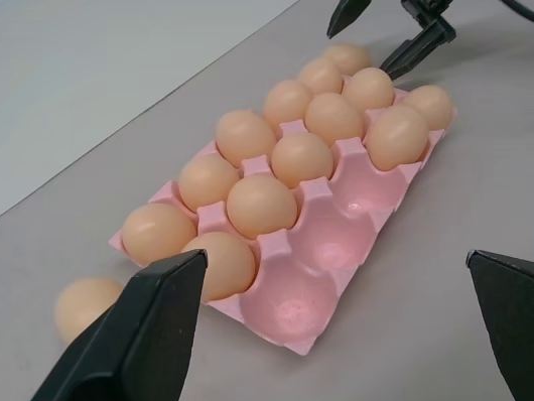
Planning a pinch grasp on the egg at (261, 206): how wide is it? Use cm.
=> About 3.8 centimetres.
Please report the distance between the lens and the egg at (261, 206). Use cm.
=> About 22.0 centimetres.
